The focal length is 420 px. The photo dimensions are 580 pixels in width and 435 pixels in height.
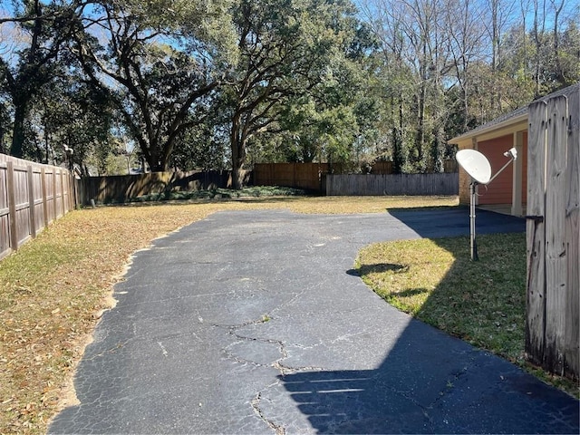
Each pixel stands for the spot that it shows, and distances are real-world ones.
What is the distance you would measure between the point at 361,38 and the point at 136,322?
22924mm

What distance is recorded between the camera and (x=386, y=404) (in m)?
2.50

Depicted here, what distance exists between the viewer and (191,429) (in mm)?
2312

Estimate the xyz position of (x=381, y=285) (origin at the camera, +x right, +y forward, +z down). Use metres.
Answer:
(1.13, 5.11, 0.83)

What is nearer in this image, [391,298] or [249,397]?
[249,397]

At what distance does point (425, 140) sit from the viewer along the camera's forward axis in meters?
28.9

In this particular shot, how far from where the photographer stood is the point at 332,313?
418 cm

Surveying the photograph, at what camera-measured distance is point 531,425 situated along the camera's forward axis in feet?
7.32

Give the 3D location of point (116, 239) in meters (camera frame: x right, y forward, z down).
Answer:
(-3.86, 9.27, 0.49)

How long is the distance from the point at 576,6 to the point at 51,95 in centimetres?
2827

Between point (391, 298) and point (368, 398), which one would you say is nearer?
point (368, 398)

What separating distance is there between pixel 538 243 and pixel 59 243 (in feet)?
28.3

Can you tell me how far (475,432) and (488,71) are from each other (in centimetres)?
2758

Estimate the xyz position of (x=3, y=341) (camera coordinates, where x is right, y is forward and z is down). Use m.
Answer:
(-2.50, 3.63, 1.08)

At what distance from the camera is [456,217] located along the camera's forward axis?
11.7 meters

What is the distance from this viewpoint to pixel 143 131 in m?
27.5

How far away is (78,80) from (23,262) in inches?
701

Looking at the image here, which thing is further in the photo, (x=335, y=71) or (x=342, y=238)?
(x=335, y=71)

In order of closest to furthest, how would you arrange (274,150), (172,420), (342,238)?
1. (172,420)
2. (342,238)
3. (274,150)

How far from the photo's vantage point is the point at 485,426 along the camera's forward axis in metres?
2.25

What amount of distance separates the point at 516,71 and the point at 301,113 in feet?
50.8

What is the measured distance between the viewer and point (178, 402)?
2.58 metres

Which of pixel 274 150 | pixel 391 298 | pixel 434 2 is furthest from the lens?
pixel 274 150
